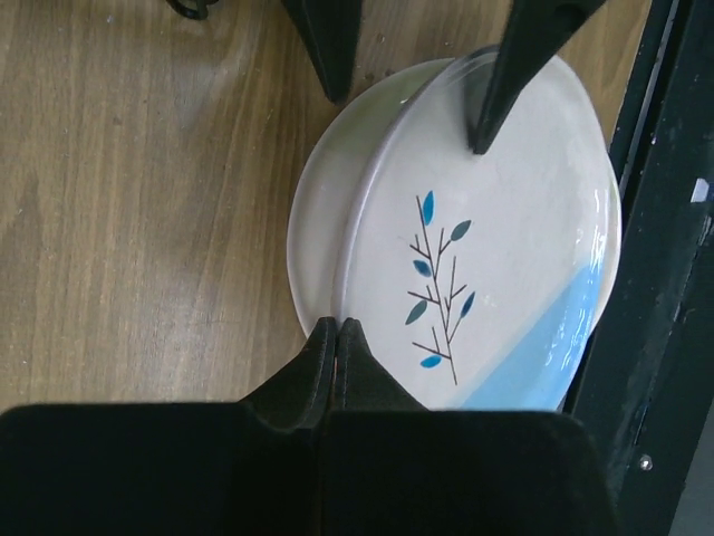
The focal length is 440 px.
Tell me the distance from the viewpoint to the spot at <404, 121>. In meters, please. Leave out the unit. 0.15
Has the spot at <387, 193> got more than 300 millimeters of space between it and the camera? No.
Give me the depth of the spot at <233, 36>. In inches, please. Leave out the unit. 9
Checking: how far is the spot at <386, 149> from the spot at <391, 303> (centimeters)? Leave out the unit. 5
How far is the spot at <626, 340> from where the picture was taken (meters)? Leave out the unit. 0.31
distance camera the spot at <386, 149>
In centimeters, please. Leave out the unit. 15
